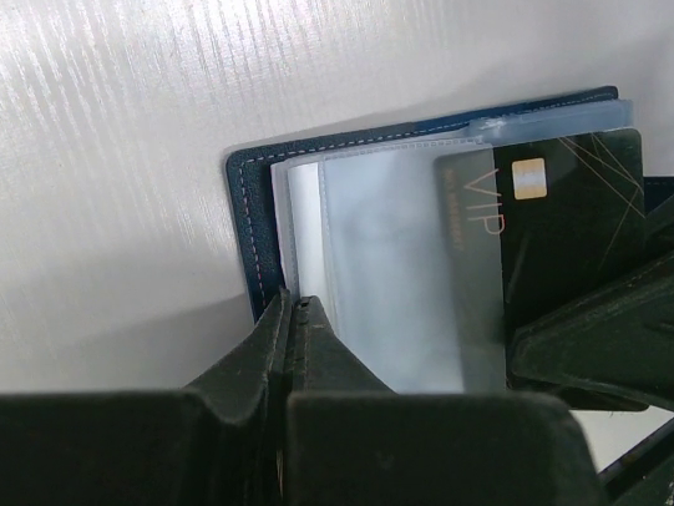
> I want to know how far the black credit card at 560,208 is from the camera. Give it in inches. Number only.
5.7
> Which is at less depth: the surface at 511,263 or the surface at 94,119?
surface at 94,119
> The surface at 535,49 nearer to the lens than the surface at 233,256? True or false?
False
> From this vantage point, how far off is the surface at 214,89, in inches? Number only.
5.1
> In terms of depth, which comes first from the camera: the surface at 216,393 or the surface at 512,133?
surface at 216,393
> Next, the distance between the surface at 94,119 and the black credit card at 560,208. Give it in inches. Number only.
5.1
